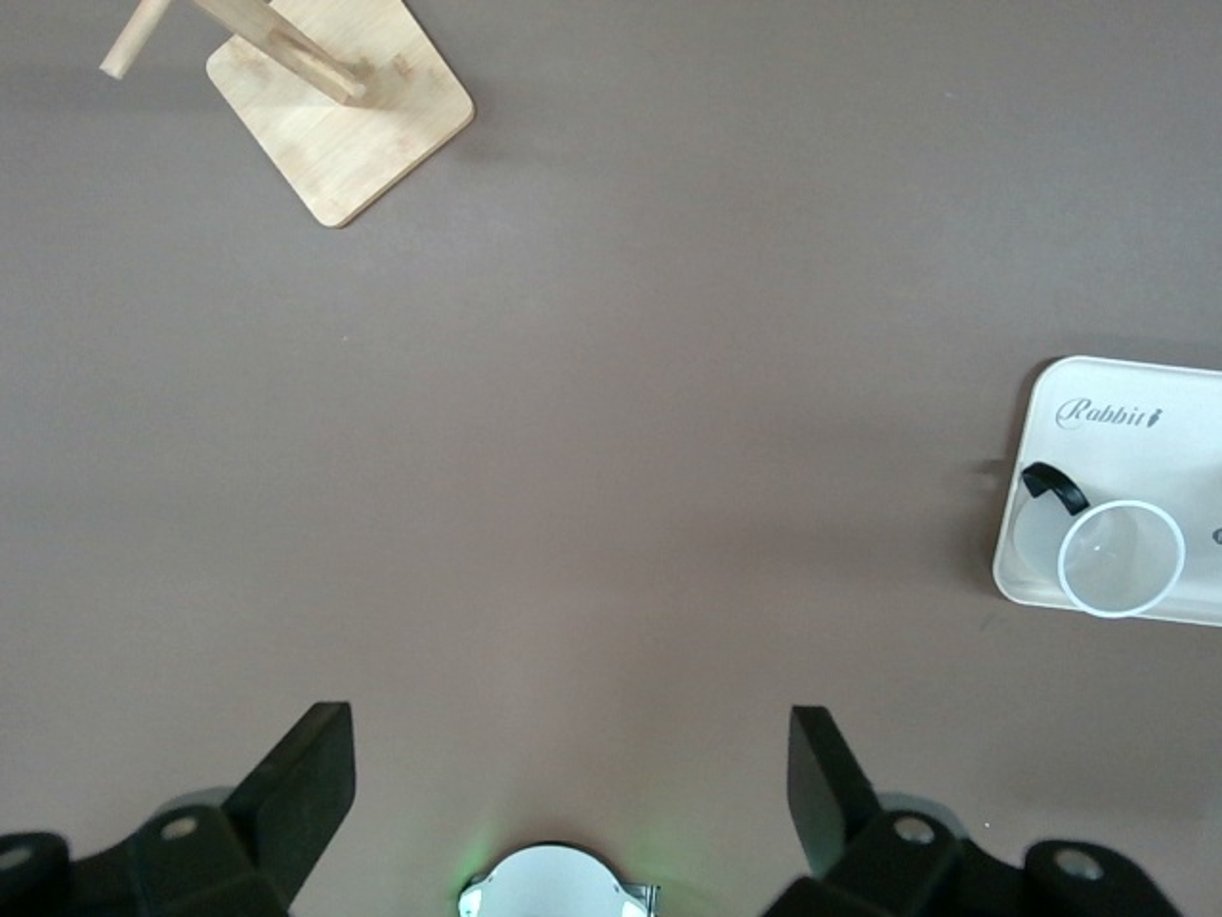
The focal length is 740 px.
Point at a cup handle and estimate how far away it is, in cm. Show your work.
Position in the image: (1041, 478)
Opposite edges: (1022, 471), (1088, 505)
Size in the image = √((1088 - 1022)² + (505 - 471)²) = 74 px
Real size ≈ 5.8 cm
Depth = focal length · real size / size in the image = 740 · 5.8 / 74 = 58.0 cm
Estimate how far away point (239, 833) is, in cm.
11.1
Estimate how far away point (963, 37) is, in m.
0.575
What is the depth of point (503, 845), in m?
0.734
